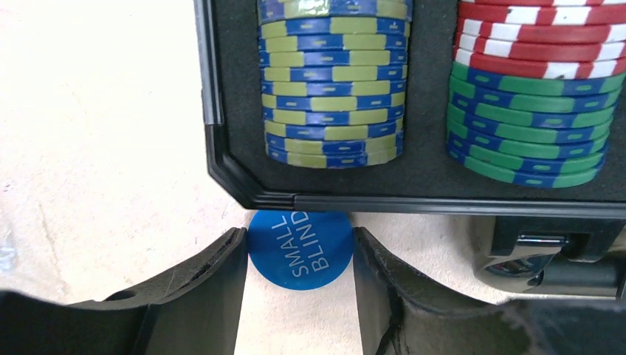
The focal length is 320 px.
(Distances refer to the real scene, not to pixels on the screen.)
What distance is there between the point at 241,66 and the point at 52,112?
120 mm

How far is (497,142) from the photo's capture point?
7.5 cm

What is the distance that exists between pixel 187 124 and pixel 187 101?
10 millimetres

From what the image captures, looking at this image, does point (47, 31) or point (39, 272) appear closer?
point (47, 31)

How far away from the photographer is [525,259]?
0.12m

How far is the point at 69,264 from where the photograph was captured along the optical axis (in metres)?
0.17

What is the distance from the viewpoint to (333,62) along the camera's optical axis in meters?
0.07

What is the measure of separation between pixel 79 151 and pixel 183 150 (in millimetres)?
53

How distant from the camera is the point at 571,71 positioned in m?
0.07

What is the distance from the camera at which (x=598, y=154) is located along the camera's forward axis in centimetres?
7.4

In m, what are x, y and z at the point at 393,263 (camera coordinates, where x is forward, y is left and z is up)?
(0.099, -0.024, -0.026)

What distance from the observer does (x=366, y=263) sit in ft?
0.32

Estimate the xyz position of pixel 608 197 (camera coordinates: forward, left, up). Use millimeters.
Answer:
(88, -82, -5)

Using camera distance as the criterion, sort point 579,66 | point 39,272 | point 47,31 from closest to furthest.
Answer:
point 579,66 < point 47,31 < point 39,272

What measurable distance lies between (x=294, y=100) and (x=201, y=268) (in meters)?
0.06

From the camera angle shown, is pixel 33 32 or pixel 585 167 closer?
pixel 585 167

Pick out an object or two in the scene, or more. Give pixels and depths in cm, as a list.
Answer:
- blue SMALL BLIND button (299, 248): 14.6 cm
- latch (546, 251): 10.5 cm

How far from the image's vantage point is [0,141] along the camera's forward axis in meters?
0.15
